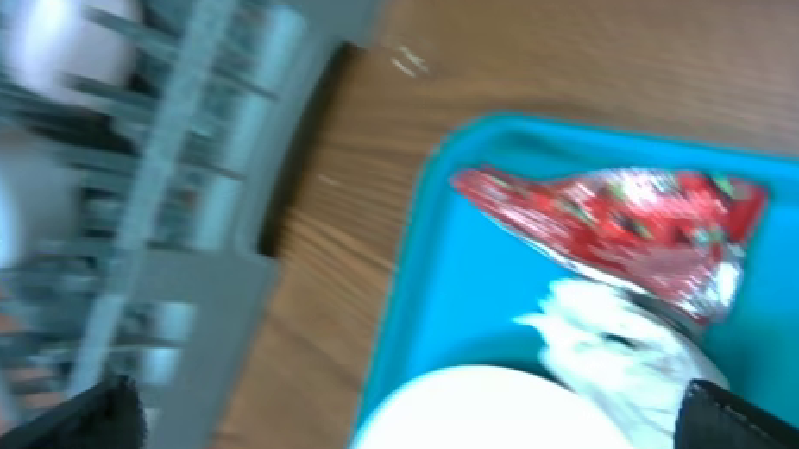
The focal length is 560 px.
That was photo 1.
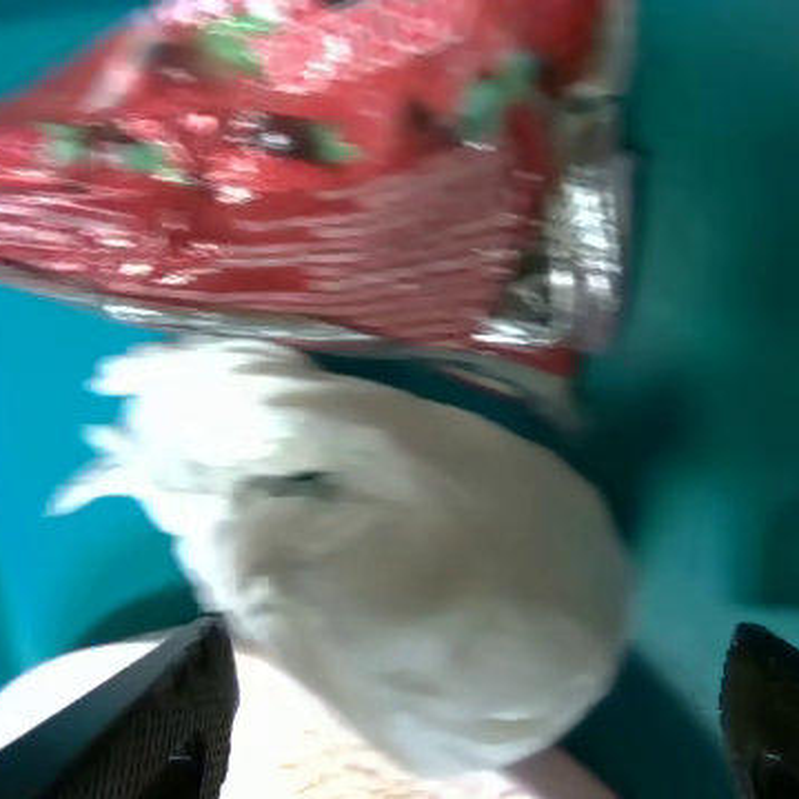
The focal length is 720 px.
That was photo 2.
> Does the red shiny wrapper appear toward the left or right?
Left
